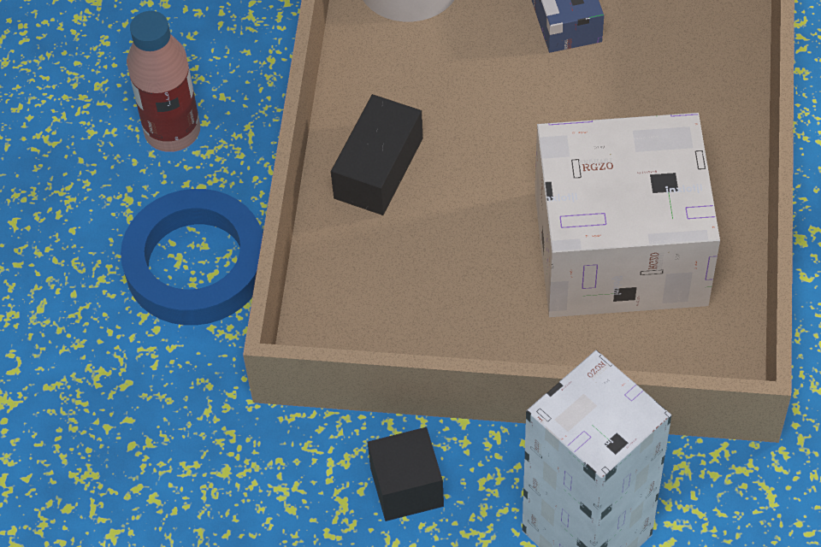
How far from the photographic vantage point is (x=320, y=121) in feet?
5.65

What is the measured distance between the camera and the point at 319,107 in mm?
1730

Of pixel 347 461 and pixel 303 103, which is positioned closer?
pixel 347 461

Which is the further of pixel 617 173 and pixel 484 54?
pixel 484 54

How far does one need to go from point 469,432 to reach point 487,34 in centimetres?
37.8

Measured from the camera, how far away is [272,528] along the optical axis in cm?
153.4

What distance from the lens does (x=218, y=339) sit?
1.62 metres

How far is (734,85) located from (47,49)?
0.58 metres

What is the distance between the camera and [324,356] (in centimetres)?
152.3

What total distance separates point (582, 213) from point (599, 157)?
0.05 m

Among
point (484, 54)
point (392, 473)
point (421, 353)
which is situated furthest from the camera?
point (484, 54)

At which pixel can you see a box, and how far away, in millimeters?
[625,214], 1549 millimeters

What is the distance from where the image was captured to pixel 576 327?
5.287ft

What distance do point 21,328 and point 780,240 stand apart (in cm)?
59.3

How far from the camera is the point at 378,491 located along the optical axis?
152.8cm

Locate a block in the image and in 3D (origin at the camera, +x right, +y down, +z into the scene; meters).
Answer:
(405, 473), at (-0.003, 0.146, 1.504)

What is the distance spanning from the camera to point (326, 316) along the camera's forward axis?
1.62m

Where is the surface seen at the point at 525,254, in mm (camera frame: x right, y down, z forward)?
(91, -15, 1648)

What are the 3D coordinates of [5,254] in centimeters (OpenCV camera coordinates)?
(-32.6, -1.5, 166.7)
